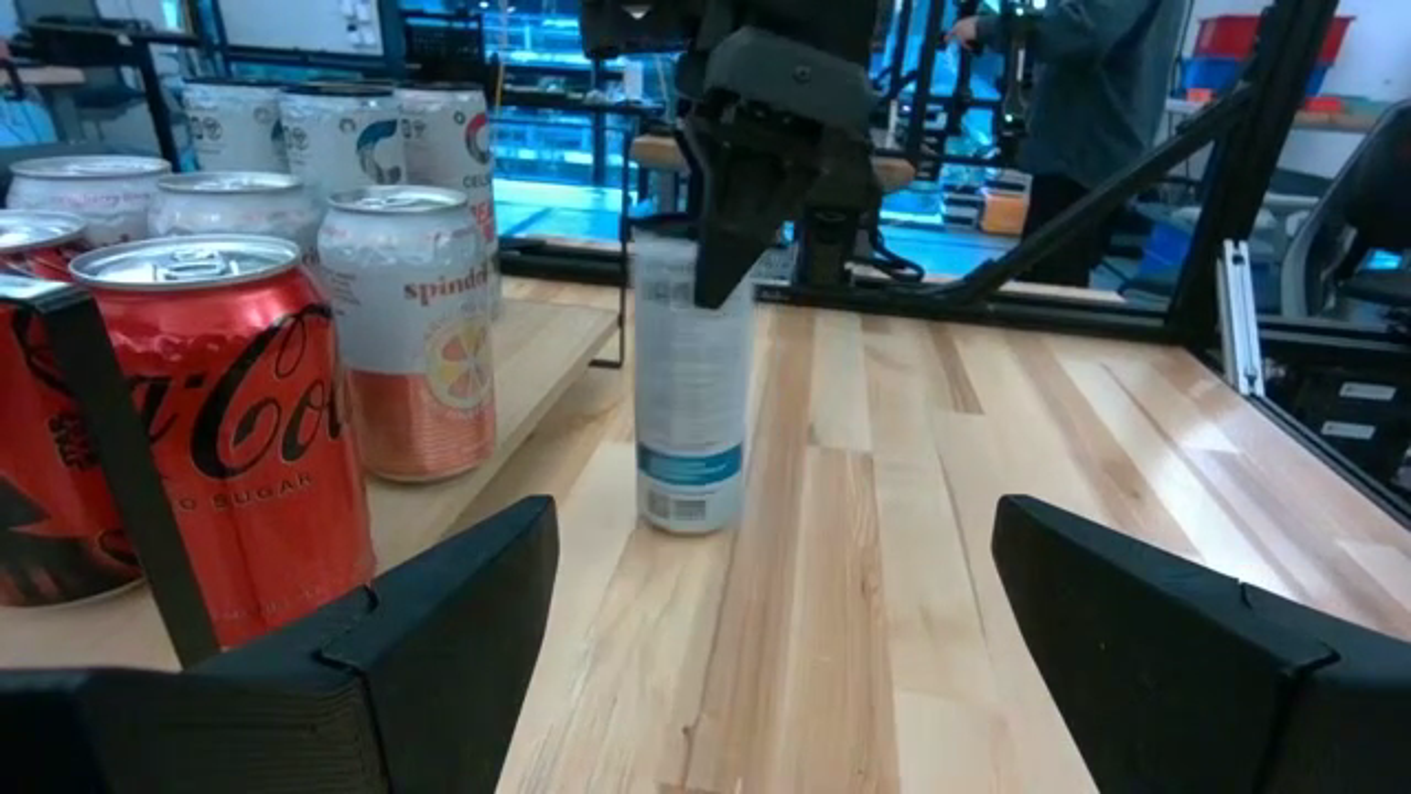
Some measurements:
Give me the width of the tall white can at (693, 340), please.
A. 2 in
B. 4 in
A. 2 in
How far from the camera would you say the red can at (67, 550) is?
A. 3 in
B. 9 in
C. 5 in
B. 9 in
